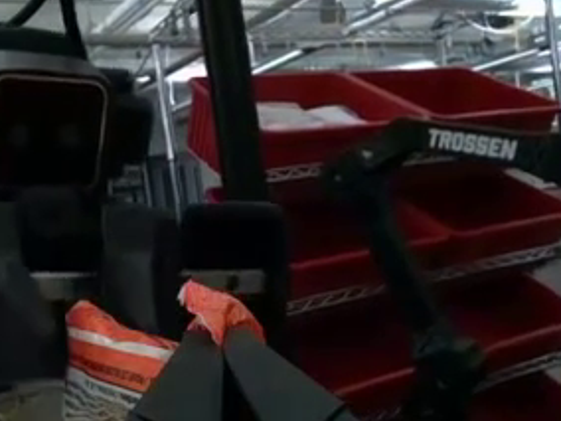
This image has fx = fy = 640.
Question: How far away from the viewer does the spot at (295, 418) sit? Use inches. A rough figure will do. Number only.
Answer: 3

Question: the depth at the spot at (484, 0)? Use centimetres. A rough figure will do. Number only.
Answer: 522

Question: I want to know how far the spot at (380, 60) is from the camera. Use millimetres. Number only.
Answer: 5131

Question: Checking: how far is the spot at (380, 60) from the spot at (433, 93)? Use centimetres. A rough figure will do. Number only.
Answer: 293

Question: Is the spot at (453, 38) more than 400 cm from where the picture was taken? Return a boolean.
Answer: True

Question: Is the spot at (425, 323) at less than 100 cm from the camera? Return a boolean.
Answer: True

